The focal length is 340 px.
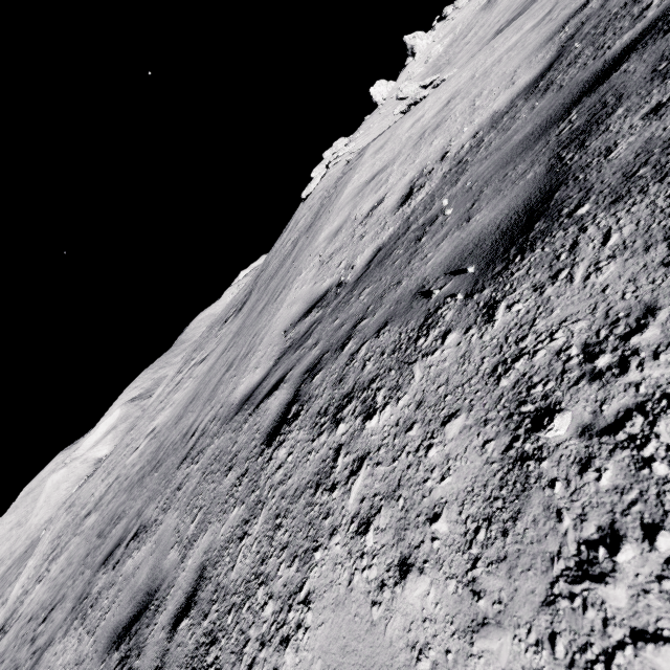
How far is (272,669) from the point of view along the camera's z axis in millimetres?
1272

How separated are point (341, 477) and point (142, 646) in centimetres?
234

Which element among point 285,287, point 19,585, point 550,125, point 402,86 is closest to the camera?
point 550,125

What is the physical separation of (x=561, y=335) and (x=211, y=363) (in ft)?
53.3

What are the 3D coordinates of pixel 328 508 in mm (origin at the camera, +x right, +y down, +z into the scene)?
(-32, 812, 1570)

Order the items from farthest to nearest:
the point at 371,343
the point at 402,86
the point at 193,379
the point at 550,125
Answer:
the point at 402,86
the point at 193,379
the point at 550,125
the point at 371,343

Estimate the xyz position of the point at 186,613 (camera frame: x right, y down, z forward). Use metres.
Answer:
(-0.96, 1.82, 2.18)

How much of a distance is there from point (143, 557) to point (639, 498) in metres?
5.22

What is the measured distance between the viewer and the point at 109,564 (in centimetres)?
558

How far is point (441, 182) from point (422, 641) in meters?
4.85

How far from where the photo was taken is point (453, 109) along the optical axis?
6.39 metres

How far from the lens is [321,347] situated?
3379 mm

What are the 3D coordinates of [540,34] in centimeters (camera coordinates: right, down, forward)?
(340, -497, 553)

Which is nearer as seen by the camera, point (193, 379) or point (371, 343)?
point (371, 343)

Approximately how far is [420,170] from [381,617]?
6.01 m

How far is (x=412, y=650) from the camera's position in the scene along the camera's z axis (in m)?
0.89

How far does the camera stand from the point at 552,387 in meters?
0.99

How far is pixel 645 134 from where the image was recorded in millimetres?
1381

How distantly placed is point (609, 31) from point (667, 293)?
12.3 ft

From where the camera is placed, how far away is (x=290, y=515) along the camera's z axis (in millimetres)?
1817

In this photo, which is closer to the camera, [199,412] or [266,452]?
[266,452]

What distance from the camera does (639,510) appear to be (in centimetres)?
69

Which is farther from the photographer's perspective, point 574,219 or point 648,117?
point 648,117
